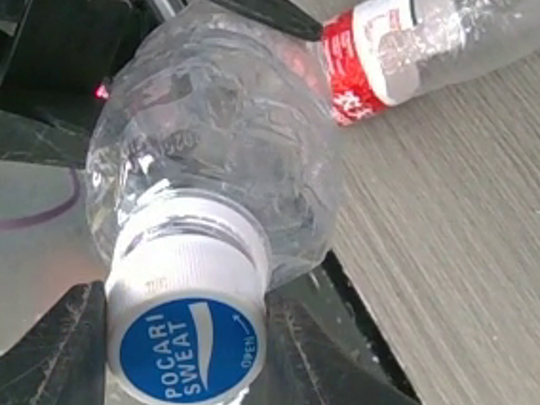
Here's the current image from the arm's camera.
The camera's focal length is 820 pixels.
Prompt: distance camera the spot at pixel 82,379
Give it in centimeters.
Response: 9.5 cm.

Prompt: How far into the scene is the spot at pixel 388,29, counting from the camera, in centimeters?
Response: 43.4 cm.

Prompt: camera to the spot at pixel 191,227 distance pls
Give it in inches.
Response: 5.9 in.

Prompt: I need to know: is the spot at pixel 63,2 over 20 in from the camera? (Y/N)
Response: N.

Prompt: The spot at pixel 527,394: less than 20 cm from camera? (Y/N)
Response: N.

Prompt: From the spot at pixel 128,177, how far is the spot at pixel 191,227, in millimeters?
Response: 40 mm.

